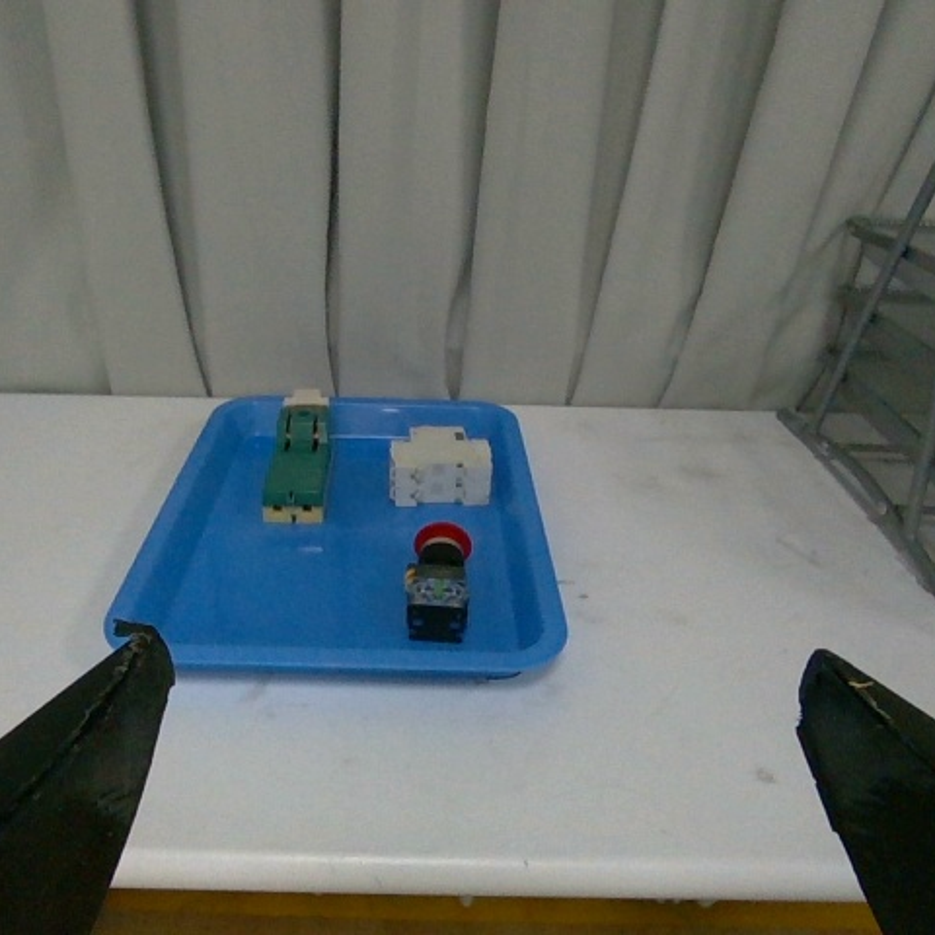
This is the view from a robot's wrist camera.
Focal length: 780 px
Looking at the gripper, is the blue tray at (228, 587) off to its left or its right? -> left
how far till the fingertips are even with the blue tray
(in m) A rough figure will do. Leave out the unit. -> 0.33
